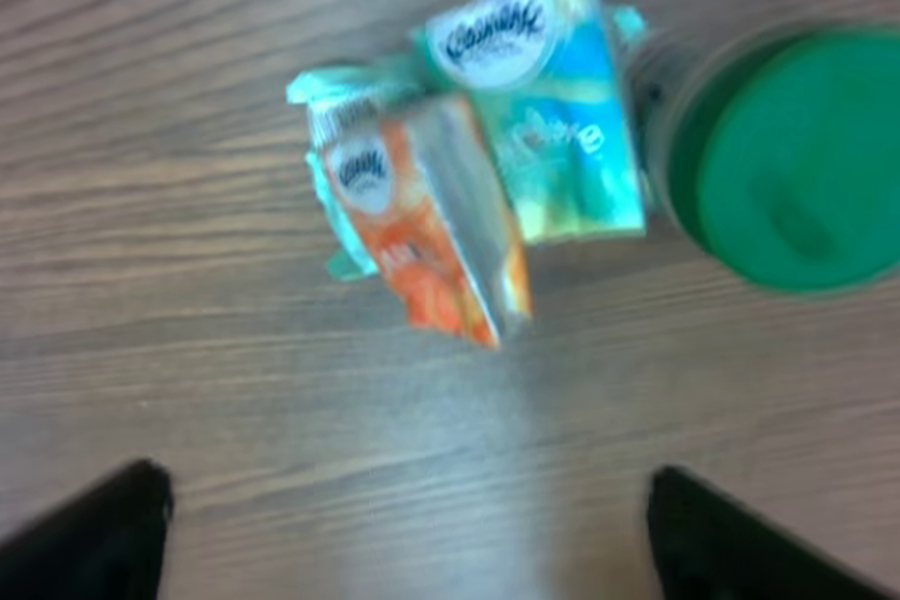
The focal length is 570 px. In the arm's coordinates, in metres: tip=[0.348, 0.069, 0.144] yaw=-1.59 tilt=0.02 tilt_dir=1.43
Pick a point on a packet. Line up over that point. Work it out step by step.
Packet: pixel (409, 164)
Spot straight below the gripper: (428, 277)
Gap right in the picture ≈ -0.006 m
Gap up in the picture ≈ 0.037 m
Picture right, in the arm's axes = (cos(yaw), sin(yaw)) = (cos(-1.59), sin(-1.59)) = (-0.019, -1.000)
Picture up, in the arm's axes = (-sin(yaw), cos(yaw)) = (1.000, -0.019)
Move = gap right × picture right + gap up × picture up = -0.006 × (-0.019, -1.000) + 0.037 × (1.000, -0.019) = (0.037, 0.005) m
Target = tip + move = (0.348, 0.069) + (0.037, 0.005) = (0.385, 0.074) m
Distance to move = √(0.037² + 0.005²) = 0.037 m
Lined up to begin with (within 0.02 m)? 0.037 ≥ 0.02, so no
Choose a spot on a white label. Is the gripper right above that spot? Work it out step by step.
White label: pixel (492, 35)
Spot straight below the gripper: (428, 277)
Gap right in the picture ≈ 0.016 m
Gap up in the picture ≈ 0.068 m
Picture right, in the arm's axes = (cos(yaw), sin(yaw)) = (cos(-1.59), sin(-1.59)) = (-0.019, -1.000)
Picture up, in the arm's axes = (-sin(yaw), cos(yaw)) = (1.000, -0.019)
Move = gap right × picture right + gap up × picture up = 0.016 × (-0.019, -1.000) + 0.068 × (1.000, -0.019) = (0.068, -0.017) m
Target = tip + move = (0.348, 0.069) + (0.068, -0.017) = (0.416, 0.052) m
Distance to move = √(0.068² + (-0.017)²) = 0.070 m
Lined up (within 0.02 m)? 0.070 ≥ 0.02, so no
